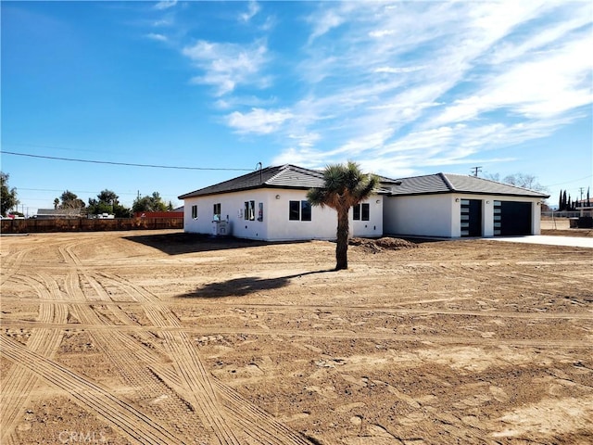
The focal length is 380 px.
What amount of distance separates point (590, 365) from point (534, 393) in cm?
125

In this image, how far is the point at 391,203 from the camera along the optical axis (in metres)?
27.7

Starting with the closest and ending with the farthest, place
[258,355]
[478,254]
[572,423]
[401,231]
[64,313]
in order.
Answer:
[572,423], [258,355], [64,313], [478,254], [401,231]

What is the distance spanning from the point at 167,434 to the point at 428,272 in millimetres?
9774

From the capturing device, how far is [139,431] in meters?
3.13

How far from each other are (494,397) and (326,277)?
688 cm

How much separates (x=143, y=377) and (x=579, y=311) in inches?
287

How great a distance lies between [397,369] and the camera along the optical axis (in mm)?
4348

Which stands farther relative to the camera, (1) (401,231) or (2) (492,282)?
(1) (401,231)

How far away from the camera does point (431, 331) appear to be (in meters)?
5.73

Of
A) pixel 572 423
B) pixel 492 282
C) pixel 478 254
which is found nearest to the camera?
pixel 572 423

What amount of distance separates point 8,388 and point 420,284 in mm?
8264

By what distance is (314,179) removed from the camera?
75.1 feet

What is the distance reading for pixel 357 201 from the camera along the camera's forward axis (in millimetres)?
12289

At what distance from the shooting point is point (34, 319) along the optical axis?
6.30m

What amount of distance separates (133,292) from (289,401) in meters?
5.99

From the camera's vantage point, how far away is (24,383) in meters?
4.01

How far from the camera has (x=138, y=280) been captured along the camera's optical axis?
392 inches

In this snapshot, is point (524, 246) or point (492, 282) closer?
point (492, 282)

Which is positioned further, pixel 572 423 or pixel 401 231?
pixel 401 231

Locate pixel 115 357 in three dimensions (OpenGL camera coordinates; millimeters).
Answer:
(-2251, -1676, -4695)

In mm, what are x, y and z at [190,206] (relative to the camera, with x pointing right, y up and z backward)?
(-8956, 1369, -31891)

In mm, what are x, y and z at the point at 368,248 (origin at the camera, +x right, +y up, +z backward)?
(3315, -1219, -17438)
